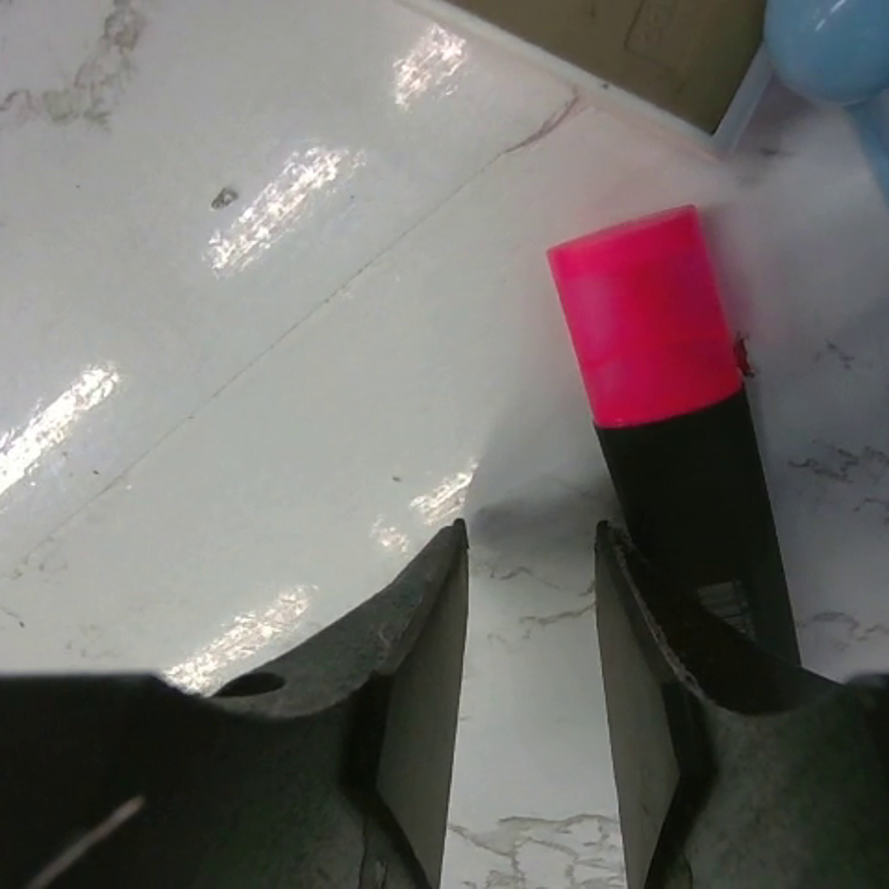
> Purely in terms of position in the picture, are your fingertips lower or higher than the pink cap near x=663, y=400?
Lower.
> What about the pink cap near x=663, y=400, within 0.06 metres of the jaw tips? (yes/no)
Yes.
